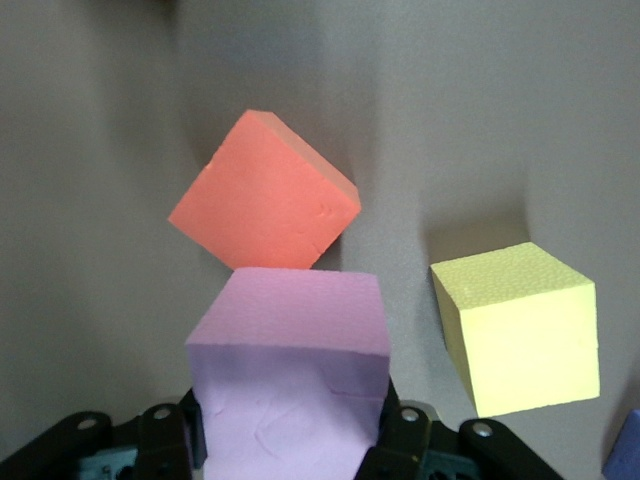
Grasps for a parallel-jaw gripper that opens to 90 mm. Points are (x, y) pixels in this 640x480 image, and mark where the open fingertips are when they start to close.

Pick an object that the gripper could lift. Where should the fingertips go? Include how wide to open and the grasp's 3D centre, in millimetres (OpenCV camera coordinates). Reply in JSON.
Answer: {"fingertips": [[429, 343], [565, 242]], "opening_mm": 87, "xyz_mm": [91, 27, 204]}

